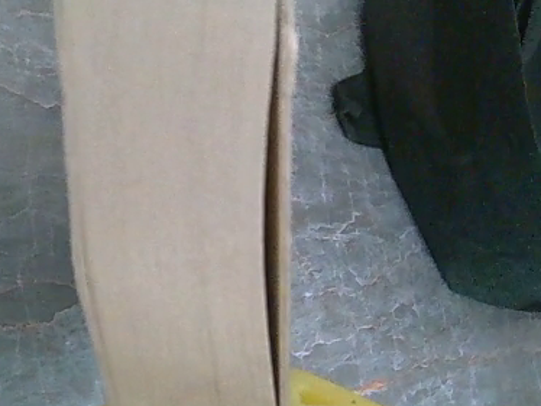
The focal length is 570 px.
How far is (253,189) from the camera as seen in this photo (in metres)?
0.046

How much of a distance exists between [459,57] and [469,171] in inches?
2.45

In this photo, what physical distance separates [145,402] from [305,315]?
26.0 centimetres

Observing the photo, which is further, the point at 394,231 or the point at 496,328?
the point at 496,328

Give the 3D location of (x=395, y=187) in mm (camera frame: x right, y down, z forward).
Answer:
(79, -10, 371)

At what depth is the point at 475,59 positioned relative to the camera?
12.15 inches

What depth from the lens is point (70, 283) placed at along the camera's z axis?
230mm

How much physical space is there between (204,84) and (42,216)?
0.205m

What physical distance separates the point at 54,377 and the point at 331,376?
14.8 cm

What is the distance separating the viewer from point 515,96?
290 mm

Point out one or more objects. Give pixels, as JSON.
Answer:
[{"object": "bag", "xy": [538, 94]}]

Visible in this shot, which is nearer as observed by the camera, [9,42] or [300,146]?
[9,42]

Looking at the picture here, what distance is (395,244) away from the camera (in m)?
0.360

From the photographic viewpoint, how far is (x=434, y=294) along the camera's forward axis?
0.373m

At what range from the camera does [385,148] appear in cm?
36.5

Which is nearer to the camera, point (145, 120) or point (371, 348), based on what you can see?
point (145, 120)

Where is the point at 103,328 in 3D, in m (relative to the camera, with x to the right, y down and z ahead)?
(-0.014, 0.011, 0.047)

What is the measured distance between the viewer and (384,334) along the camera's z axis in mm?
337
